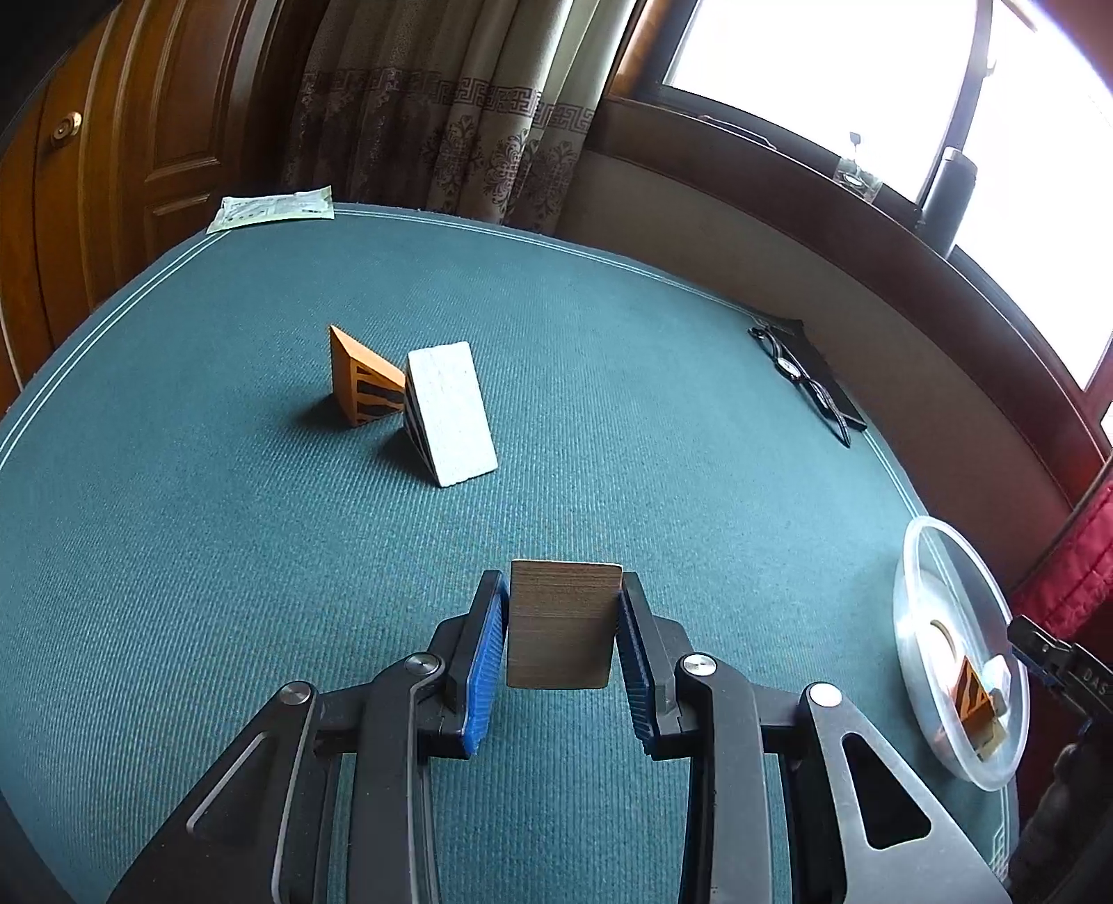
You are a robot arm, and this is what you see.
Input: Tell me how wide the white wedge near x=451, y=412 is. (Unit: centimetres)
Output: 3.6
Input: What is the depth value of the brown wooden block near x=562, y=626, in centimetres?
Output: 10.9
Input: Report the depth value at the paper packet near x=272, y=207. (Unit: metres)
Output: 0.327
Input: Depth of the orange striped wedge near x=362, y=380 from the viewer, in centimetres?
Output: 16.8
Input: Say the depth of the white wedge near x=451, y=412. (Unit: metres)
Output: 0.178
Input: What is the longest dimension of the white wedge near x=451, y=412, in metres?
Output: 0.060
